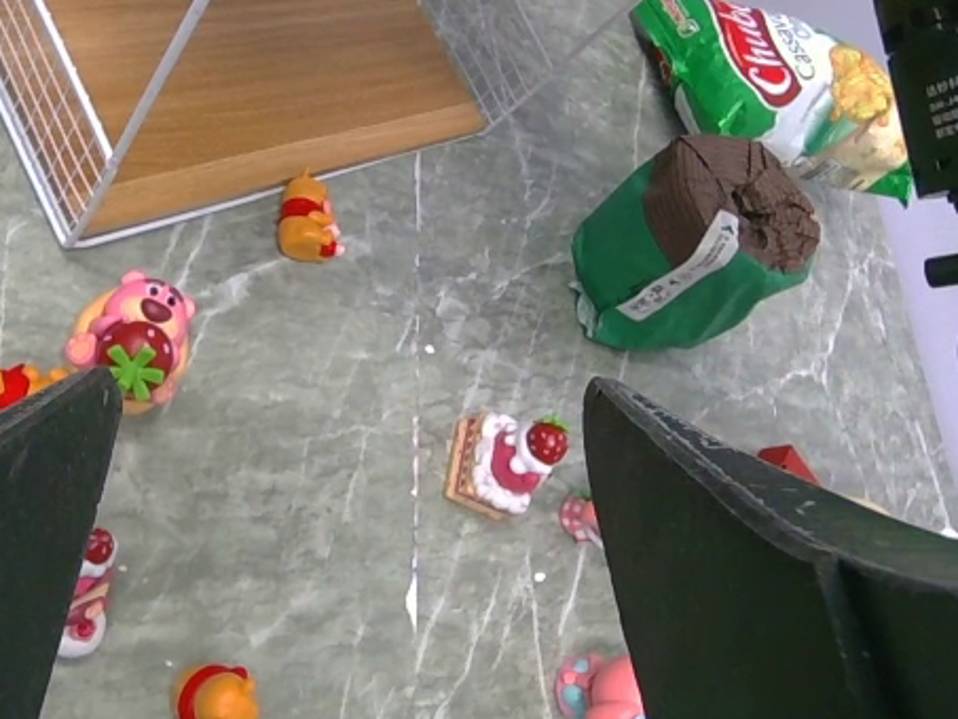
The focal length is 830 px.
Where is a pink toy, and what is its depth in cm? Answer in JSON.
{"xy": [597, 690], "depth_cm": 42.9}
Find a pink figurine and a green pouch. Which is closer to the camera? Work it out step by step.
Pink figurine: pixel (83, 631), depth ≈ 31.6 cm
Green pouch: pixel (709, 229), depth ≈ 48.6 cm
Compare the depths: 31.6 < 48.6
Answer: pink figurine
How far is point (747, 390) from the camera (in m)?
0.636
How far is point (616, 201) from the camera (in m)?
0.551
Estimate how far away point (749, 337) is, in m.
0.663
